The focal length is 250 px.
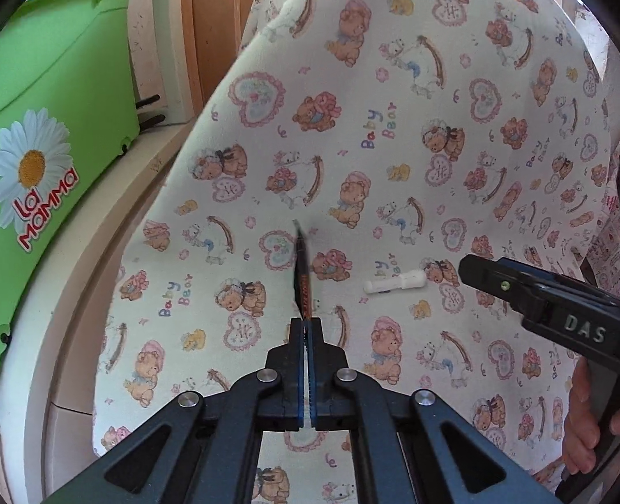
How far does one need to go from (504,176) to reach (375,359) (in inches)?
7.65

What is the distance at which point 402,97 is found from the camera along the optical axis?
0.465ft

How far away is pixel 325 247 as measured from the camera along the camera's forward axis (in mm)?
207

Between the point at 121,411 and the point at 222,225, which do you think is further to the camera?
the point at 222,225

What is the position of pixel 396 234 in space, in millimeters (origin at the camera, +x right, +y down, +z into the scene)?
(77, -16, 216)

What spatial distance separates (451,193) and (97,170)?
1.243 ft

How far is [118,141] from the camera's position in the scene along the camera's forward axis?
0.234 m

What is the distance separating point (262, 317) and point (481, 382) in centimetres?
17.5

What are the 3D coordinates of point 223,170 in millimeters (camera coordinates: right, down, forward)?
(-57, -54, 155)

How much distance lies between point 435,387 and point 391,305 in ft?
0.233

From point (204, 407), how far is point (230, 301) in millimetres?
115

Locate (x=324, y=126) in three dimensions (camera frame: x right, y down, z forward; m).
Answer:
(0.011, -0.086, 0.157)

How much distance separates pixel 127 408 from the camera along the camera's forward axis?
4.41 inches

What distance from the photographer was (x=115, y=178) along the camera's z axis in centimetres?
22.8

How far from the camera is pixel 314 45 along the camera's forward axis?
0.357 feet

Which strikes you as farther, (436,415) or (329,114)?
(329,114)

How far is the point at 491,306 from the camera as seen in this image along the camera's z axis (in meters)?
0.181

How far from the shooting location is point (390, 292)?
0.611ft

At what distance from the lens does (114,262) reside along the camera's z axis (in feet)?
0.693

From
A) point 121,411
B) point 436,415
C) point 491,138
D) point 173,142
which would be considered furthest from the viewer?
point 173,142

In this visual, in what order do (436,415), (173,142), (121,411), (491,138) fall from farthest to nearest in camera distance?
(173,142), (491,138), (121,411), (436,415)

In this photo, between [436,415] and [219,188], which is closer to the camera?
[436,415]

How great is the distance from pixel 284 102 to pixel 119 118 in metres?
0.258
